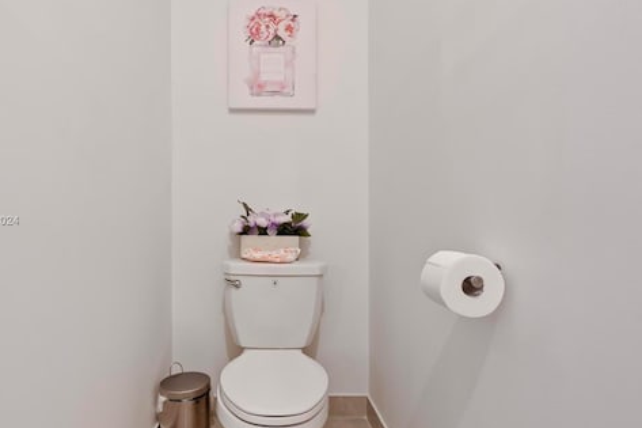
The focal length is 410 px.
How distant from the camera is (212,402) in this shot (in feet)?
5.74

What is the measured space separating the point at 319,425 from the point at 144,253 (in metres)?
0.80

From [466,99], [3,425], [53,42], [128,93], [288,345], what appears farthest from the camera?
[288,345]

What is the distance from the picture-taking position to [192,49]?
5.86ft

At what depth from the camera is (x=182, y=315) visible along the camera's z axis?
1766 millimetres

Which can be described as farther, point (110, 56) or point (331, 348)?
point (331, 348)

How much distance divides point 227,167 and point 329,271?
0.64 m

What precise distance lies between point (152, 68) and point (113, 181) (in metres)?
0.58

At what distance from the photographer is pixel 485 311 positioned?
0.82 meters

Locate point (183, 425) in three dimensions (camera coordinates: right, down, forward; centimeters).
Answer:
(-49, 76, 142)

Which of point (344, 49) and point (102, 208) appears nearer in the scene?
point (102, 208)

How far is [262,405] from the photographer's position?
1110 millimetres

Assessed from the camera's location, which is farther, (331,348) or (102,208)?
(331,348)

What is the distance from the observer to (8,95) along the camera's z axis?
694 mm

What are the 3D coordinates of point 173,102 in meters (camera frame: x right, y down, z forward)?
(-0.66, -0.49, 1.77)

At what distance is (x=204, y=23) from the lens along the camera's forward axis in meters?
1.79

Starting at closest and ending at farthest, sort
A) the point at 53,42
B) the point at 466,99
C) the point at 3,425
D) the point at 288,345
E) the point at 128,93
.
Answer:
the point at 3,425
the point at 53,42
the point at 466,99
the point at 128,93
the point at 288,345

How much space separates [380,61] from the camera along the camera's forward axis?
5.64 ft

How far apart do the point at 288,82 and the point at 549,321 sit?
1425 mm

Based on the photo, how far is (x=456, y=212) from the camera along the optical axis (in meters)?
1.06

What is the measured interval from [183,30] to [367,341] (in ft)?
5.26

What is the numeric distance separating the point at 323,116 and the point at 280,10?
0.50m

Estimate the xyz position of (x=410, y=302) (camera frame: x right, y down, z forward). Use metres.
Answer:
(0.28, 0.28, 1.36)
